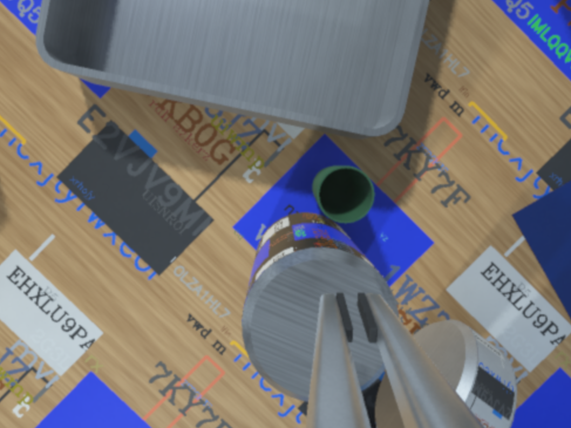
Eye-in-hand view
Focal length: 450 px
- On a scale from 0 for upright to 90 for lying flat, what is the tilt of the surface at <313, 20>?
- 90°
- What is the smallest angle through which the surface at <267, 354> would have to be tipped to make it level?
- 0°
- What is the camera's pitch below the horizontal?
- 82°
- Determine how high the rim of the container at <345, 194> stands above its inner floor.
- 5.1 cm
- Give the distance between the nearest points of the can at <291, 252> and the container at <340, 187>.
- 0.4 cm
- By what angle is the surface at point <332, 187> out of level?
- 0°
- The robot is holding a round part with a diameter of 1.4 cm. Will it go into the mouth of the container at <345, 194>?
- Yes
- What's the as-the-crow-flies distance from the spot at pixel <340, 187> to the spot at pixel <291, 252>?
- 11.9 cm
